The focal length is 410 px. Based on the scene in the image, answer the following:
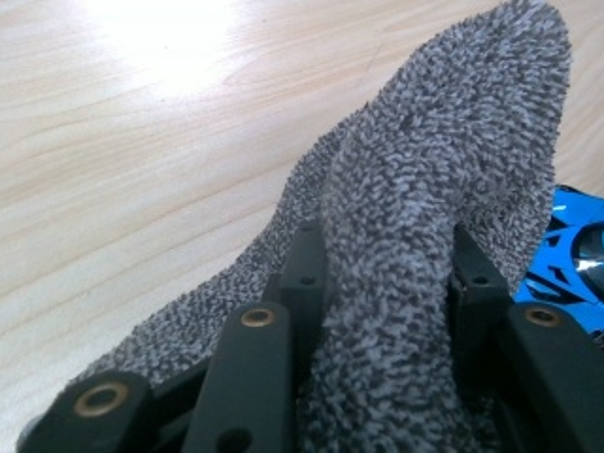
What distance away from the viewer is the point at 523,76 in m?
0.08

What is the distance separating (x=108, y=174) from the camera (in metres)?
0.16

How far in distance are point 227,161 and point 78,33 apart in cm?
9.2

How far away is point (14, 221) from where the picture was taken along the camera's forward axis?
0.470ft

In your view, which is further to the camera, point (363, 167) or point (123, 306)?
point (123, 306)

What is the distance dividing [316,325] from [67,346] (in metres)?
0.10

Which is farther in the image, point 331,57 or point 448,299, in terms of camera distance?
point 331,57

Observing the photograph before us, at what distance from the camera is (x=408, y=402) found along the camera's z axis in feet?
0.17

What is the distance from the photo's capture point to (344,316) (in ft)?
0.20

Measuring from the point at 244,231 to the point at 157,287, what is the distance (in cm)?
3.5

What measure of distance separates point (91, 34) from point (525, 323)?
0.675 feet

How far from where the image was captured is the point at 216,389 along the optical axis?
5.1cm

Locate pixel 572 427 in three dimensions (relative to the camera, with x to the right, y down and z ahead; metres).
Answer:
(0.030, 0.022, 0.042)

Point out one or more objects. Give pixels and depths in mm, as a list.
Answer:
- grey cloth [438, 189]: 69 mm

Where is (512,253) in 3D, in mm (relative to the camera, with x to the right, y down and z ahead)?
(48, 6, 89)

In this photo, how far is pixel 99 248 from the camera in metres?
0.14

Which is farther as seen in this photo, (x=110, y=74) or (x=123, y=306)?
(x=110, y=74)

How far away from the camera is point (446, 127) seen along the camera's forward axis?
0.242ft
